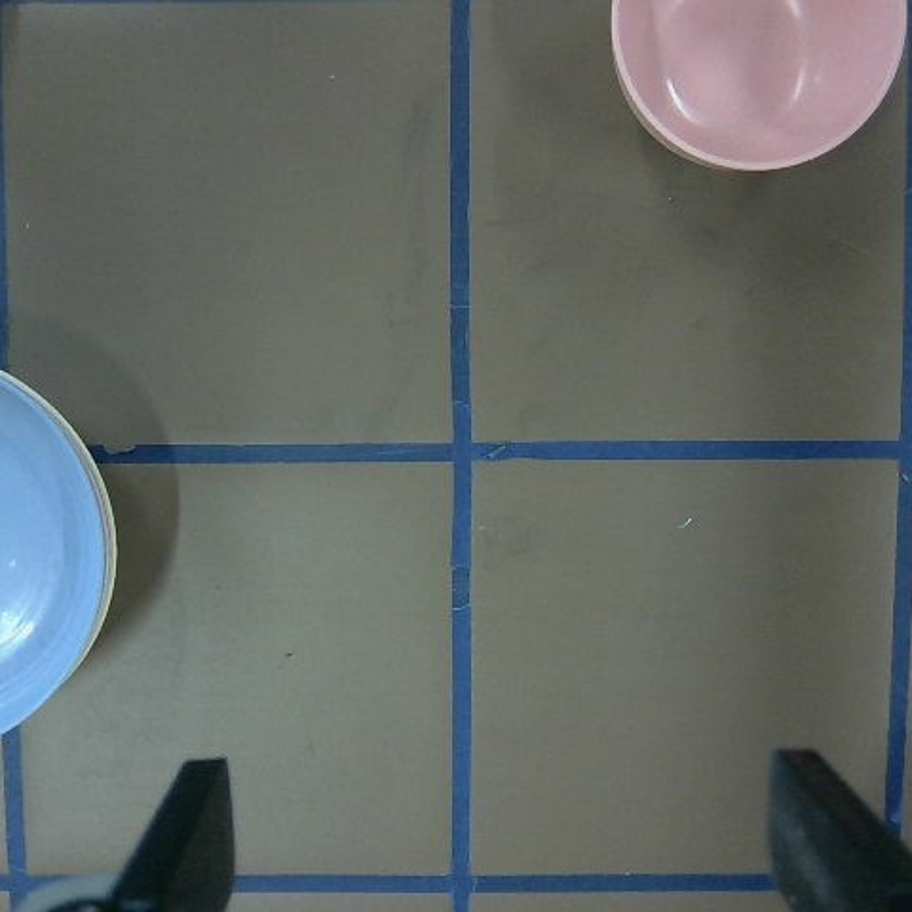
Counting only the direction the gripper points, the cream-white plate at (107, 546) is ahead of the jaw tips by 11.4 in.
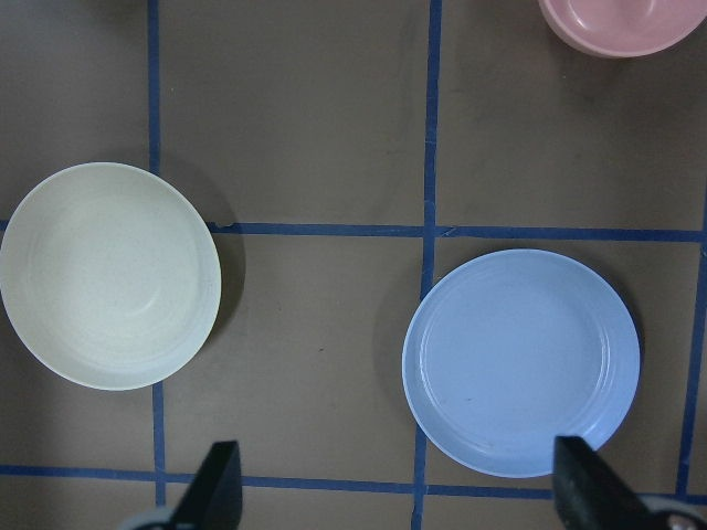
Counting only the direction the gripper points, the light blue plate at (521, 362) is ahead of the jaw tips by 11.6 in.
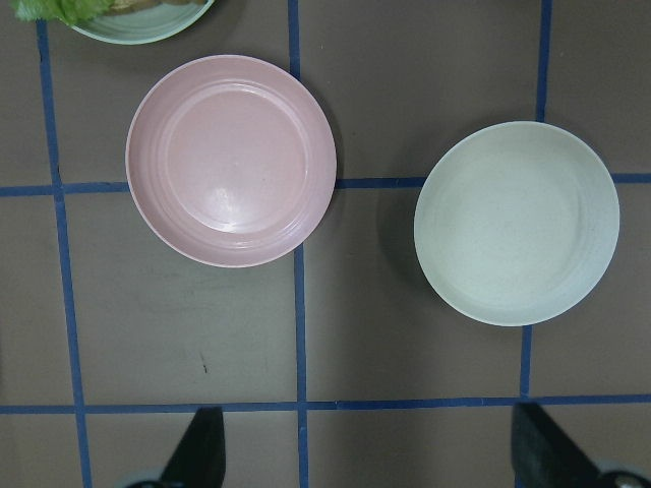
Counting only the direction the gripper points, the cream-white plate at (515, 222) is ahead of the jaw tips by 12.9 in.
